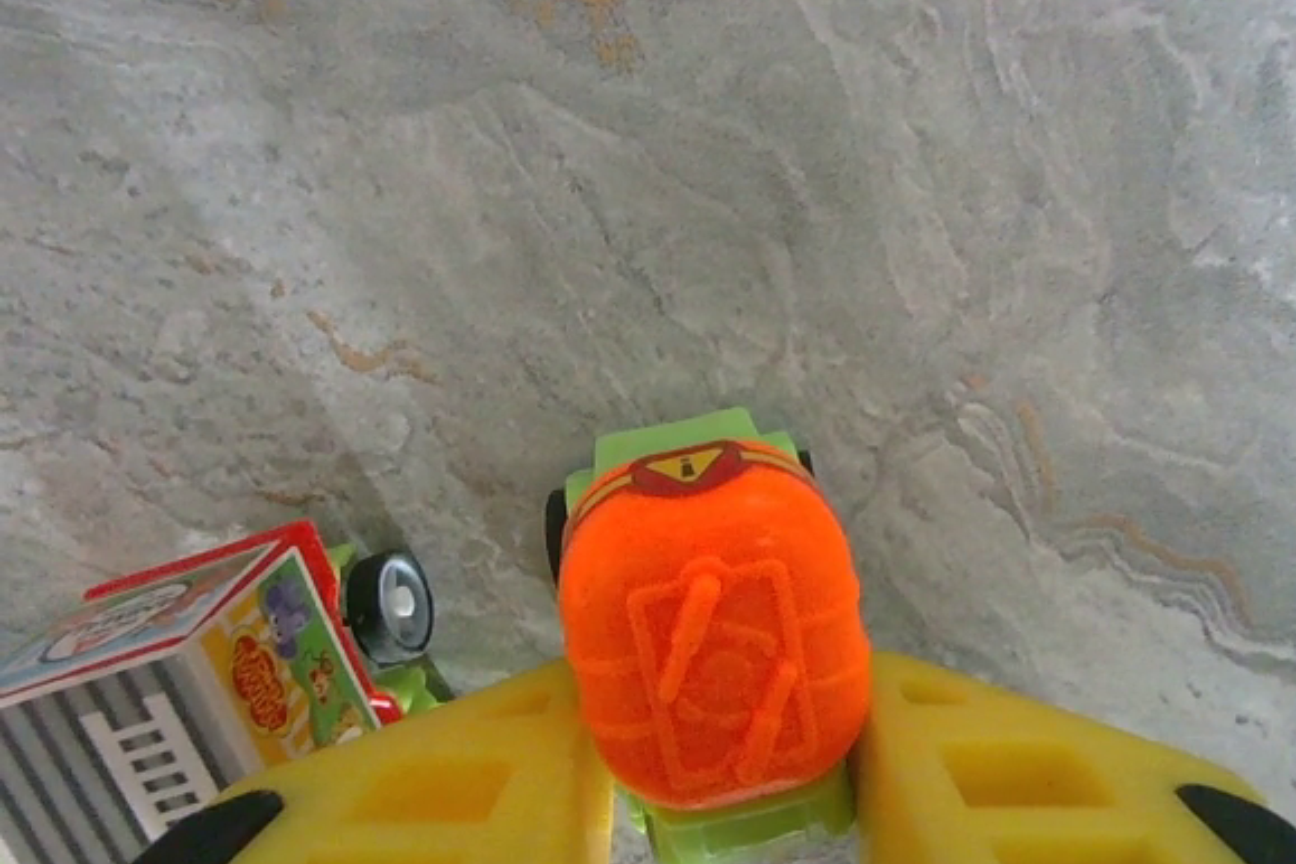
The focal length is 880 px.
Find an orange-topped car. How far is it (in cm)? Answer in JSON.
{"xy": [708, 589], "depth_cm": 7.0}
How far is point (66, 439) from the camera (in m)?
0.106
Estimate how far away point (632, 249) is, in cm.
9.9
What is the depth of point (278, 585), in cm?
8.4
